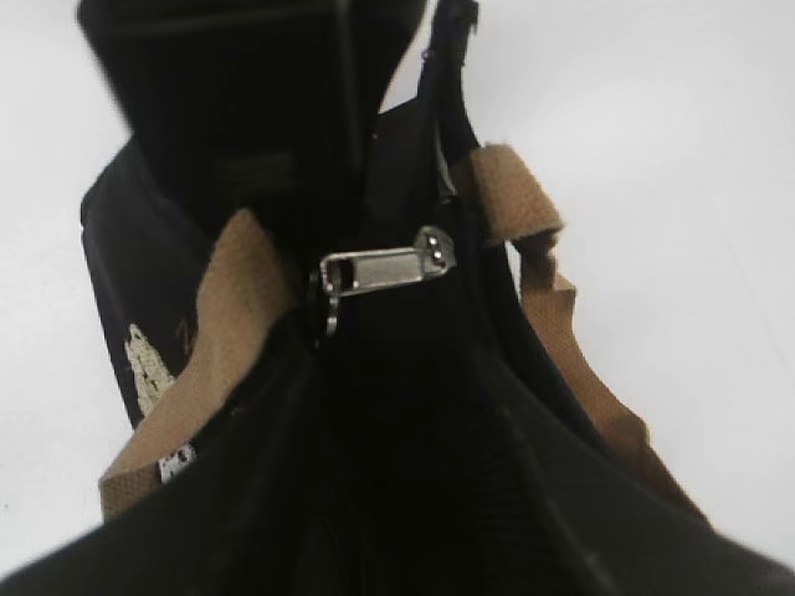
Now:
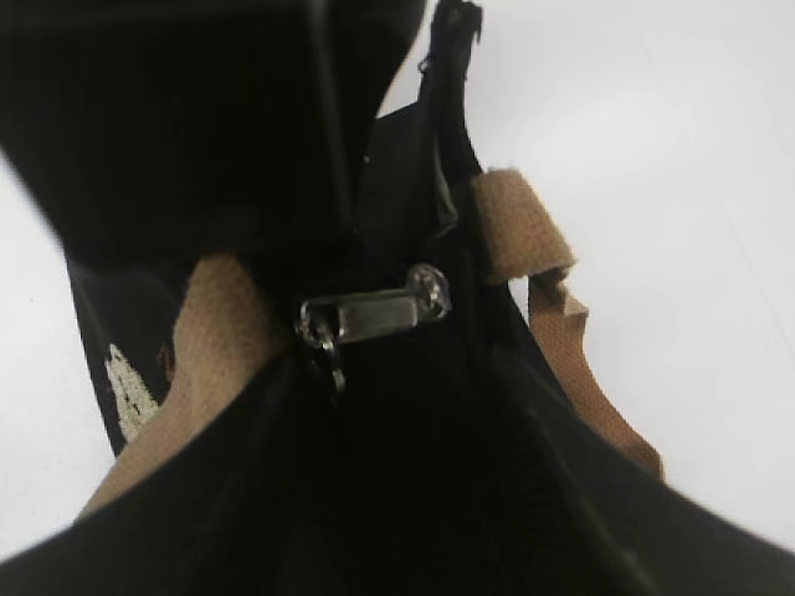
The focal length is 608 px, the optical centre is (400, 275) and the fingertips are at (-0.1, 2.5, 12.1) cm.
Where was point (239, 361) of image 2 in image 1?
[259, 314]
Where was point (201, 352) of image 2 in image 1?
[223, 312]
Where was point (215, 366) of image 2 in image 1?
[236, 323]
